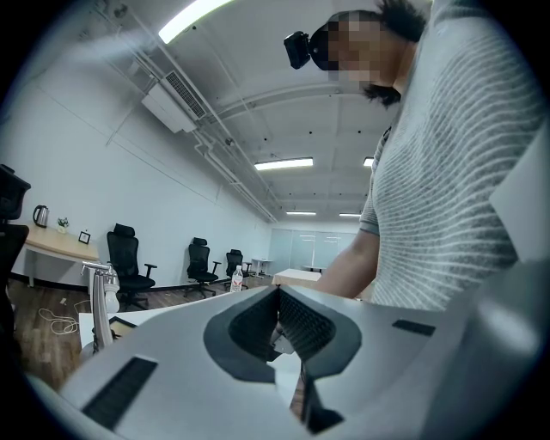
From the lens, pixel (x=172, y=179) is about 2.0 m away.
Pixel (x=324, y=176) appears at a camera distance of 3.6 m.
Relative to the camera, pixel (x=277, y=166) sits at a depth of 2.4 m.
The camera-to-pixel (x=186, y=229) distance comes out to 2.3 m.
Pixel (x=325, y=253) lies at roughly 4.6 m from the camera.
